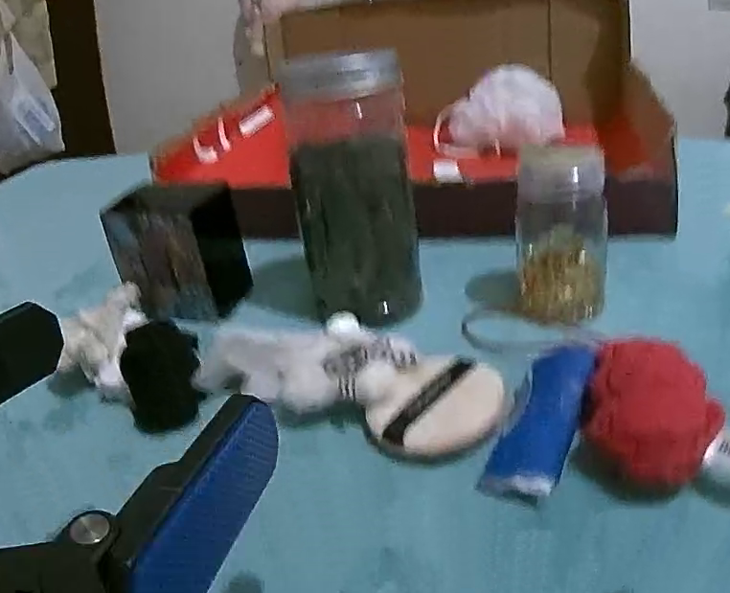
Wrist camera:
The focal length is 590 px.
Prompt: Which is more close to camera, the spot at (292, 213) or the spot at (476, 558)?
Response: the spot at (476, 558)

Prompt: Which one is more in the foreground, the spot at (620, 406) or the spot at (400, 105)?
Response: the spot at (620, 406)

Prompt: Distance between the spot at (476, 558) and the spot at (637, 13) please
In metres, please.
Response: 1.357m

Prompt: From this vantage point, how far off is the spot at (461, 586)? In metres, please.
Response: 0.159m

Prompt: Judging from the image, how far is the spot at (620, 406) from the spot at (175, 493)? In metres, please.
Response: 0.142m

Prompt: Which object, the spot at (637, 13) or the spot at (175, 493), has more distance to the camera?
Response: the spot at (637, 13)

